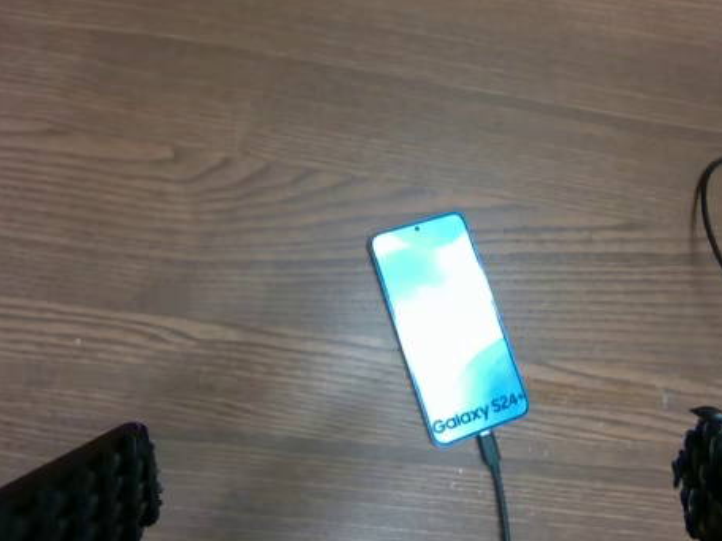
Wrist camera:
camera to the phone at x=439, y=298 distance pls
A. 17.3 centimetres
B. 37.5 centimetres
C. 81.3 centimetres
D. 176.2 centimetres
B

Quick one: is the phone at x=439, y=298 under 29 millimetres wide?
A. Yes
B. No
B

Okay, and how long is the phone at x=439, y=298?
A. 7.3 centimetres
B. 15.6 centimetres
B

